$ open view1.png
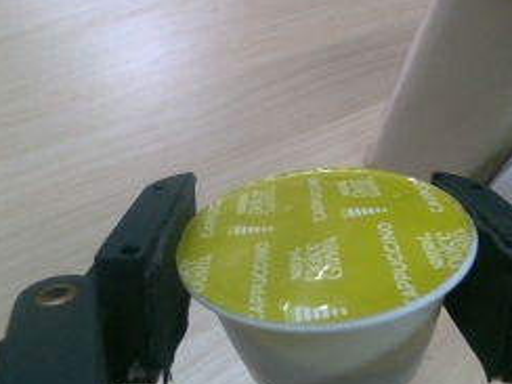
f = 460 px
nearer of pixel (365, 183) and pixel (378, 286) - Pixel (378, 286)
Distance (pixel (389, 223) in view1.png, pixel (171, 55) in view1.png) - 29 centimetres
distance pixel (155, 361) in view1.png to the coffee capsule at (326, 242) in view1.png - 3 centimetres
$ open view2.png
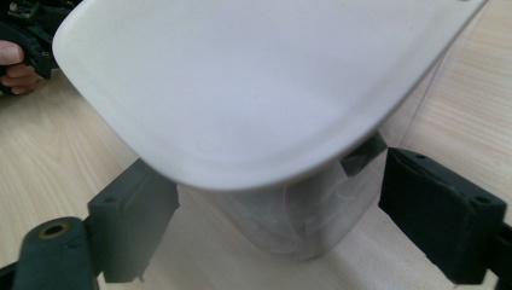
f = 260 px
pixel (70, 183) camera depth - 22 centimetres
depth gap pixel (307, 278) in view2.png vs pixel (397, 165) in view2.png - 6 centimetres
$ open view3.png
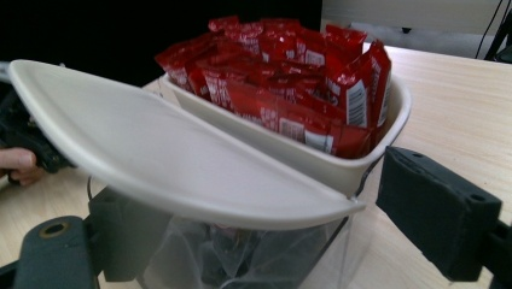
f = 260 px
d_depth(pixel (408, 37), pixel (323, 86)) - 156 centimetres
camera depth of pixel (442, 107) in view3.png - 31 centimetres
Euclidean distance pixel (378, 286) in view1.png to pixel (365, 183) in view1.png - 3 centimetres
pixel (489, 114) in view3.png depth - 29 centimetres
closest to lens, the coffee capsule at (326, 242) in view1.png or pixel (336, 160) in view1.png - The coffee capsule at (326, 242) in view1.png
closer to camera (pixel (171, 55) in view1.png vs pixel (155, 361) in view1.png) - Pixel (155, 361) in view1.png
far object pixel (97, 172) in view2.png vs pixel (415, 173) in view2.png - Pixel (97, 172) in view2.png
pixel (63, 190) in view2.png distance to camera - 21 centimetres
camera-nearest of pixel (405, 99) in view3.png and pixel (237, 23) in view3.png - Pixel (405, 99) in view3.png
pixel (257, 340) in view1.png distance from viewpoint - 7 centimetres
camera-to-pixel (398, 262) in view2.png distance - 14 centimetres
